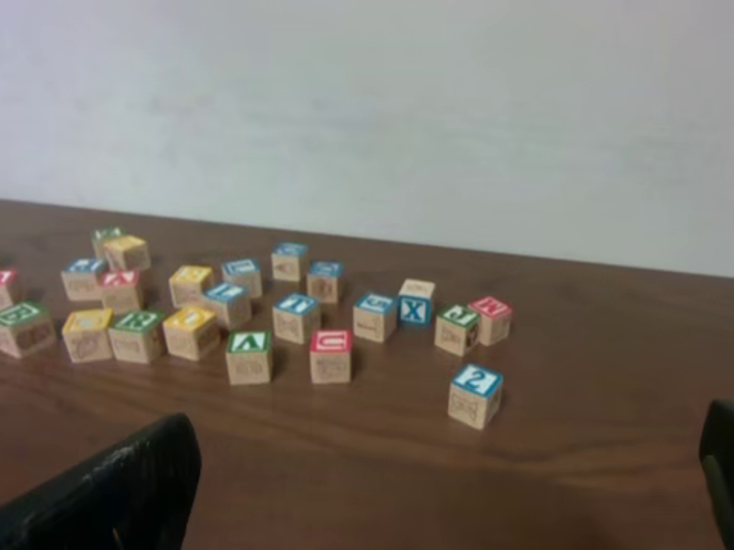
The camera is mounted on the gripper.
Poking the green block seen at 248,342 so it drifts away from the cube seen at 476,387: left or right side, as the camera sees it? right
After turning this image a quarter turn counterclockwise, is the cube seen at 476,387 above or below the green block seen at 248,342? above
